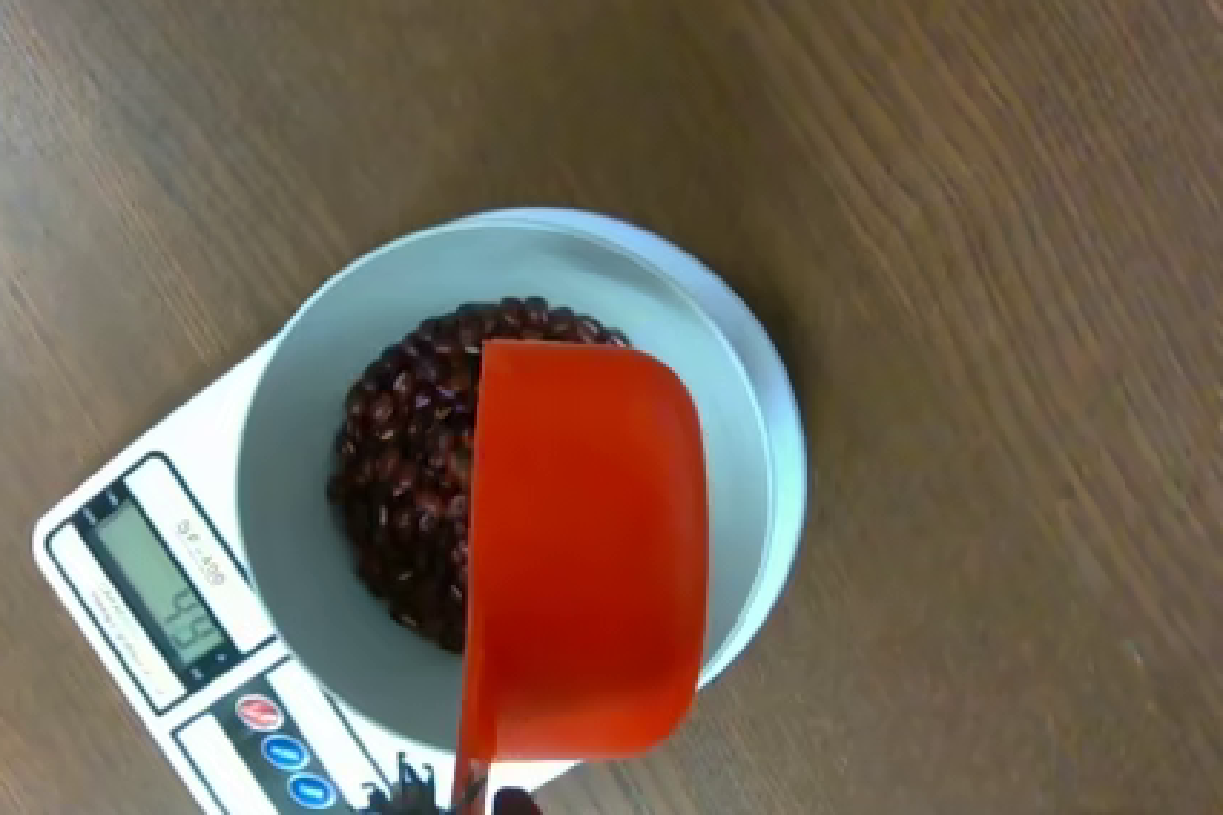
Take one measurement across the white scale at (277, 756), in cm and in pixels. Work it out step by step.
Physical span ≈ 12.5 cm
Edges: (144, 438), (370, 784)
Span in pixels = √((370 − 144)² + (784 − 438)²) = 413 px
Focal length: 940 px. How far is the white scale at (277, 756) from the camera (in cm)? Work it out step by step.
Distance from the camera = focal length × physical span ÷ span in pixels = 940 × 12.5 ÷ 413 = 28.5 cm
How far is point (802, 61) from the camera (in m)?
0.270
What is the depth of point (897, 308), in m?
0.273
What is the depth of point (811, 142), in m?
0.271
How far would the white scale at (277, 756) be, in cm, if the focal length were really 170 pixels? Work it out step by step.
Distance from the camera = focal length × physical span ÷ span in pixels = 170 × 12.5 ÷ 413 = 5.1 cm
